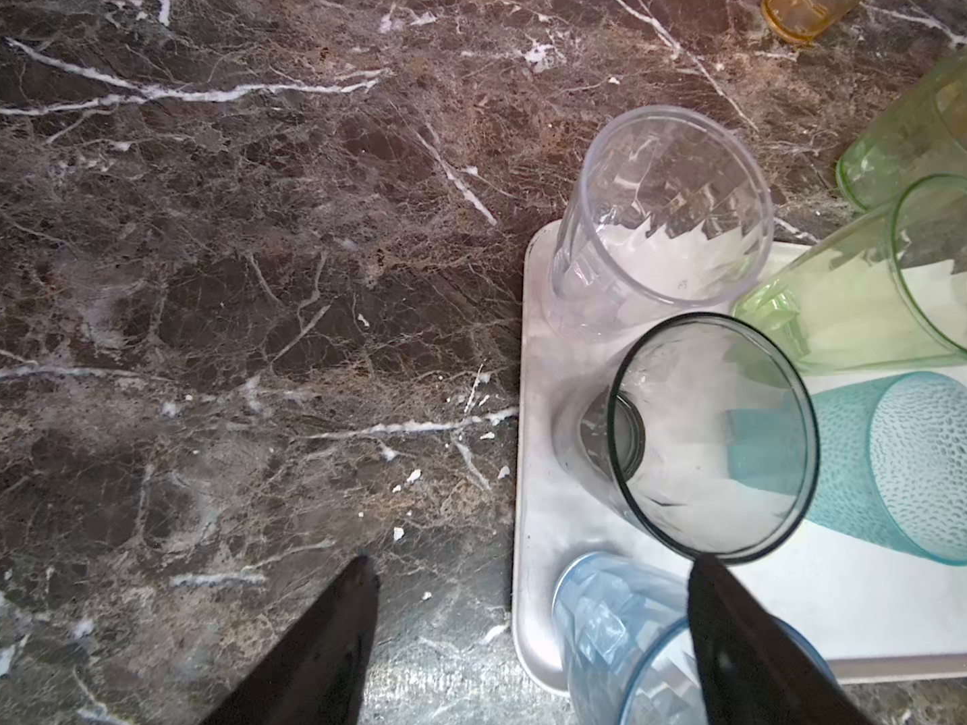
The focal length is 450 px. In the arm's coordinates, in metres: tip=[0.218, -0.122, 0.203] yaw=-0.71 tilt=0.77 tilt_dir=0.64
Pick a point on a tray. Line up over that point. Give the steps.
Tray: at (895, 615)
Going straight down, the gripper lands at: (464, 499)
Error right in the image ≈ 0.291 m
Error up in the image ≈ -0.074 m
Image right, in the arm's axes = (cos(yaw), sin(yaw)) = (cos(-0.71), sin(-0.71)) = (0.758, -0.652)
Image up, in the arm's axes = (-sin(yaw), cos(yaw)) = (0.652, 0.758)
Move = error right · image right + error up · image up = 0.291 · (0.758, -0.652) + (-0.074) · (0.652, 0.758) = (0.172, -0.246) m
Goal = tip + move = (0.218, -0.122) + (0.172, -0.246) = (0.390, -0.368) m
Length of the move = √(0.172² + (-0.246)²) = 0.300 m
Lined up before moving (within 0.02 m)? 0.300 ≥ 0.02, so no
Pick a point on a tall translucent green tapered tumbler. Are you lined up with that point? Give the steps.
Tall translucent green tapered tumbler: at (949, 263)
Going straight down, the gripper lands at: (464, 499)
Error right in the image ≈ 0.234 m
Error up in the image ≈ 0.111 m
Image right, in the arm's axes = (cos(yaw), sin(yaw)) = (cos(-0.71), sin(-0.71)) = (0.758, -0.652)
Image up, in the arm's axes = (-sin(yaw), cos(yaw)) = (0.652, 0.758)
Move = error right · image right + error up · image up = 0.234 · (0.758, -0.652) + 0.111 · (0.652, 0.758) = (0.250, -0.068) m
Goal = tip + move = (0.218, -0.122) + (0.250, -0.068) = (0.468, -0.190) m
Length of the move = √(0.250² + (-0.068)²) = 0.259 m
Lined up (within 0.02 m)? 0.259 ≥ 0.02, so no
